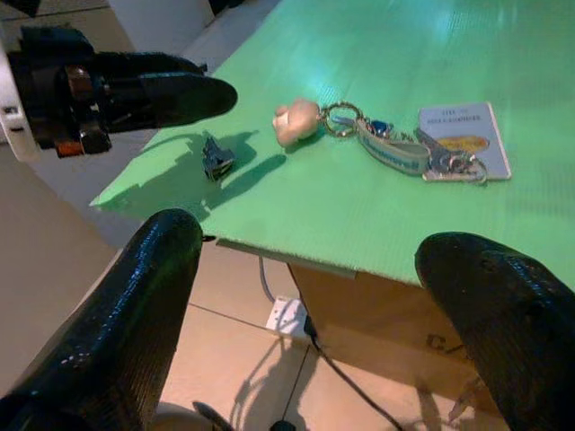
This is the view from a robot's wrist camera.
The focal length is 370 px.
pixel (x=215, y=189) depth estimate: 27 cm
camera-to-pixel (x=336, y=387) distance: 68 cm
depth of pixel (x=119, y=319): 6 cm
